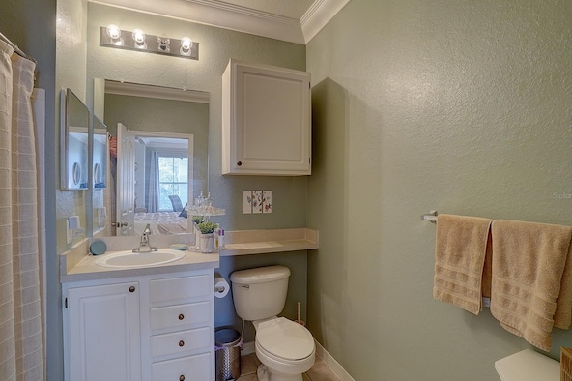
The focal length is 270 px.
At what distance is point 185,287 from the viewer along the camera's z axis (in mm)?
1637

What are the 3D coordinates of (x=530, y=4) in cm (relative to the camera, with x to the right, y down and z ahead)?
(84, -64, 98)

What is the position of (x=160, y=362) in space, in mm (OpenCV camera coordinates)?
(-754, 1029, 1588)

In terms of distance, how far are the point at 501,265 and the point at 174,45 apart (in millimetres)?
2366

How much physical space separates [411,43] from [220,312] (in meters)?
2.23

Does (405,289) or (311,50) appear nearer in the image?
(405,289)

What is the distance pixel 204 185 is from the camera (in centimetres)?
215

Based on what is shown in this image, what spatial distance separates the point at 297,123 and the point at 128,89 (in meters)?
1.26

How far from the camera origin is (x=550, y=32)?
926 millimetres

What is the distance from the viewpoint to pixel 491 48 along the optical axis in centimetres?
109

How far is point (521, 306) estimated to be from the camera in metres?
0.92

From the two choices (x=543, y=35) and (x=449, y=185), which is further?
(x=449, y=185)

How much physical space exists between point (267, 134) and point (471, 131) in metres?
1.24

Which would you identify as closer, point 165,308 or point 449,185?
point 449,185

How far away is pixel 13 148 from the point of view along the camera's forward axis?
45.7 inches

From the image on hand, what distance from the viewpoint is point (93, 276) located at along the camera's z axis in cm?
144

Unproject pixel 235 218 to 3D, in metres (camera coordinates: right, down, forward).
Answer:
(-0.43, 0.23, 2.26)

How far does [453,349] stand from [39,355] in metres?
1.90

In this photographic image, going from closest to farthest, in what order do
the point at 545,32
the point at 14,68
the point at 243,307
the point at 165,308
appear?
the point at 545,32 → the point at 14,68 → the point at 165,308 → the point at 243,307

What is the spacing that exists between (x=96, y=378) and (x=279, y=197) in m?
1.68

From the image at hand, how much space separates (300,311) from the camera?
244 cm

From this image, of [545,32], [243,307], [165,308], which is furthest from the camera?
[243,307]

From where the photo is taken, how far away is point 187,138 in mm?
2116
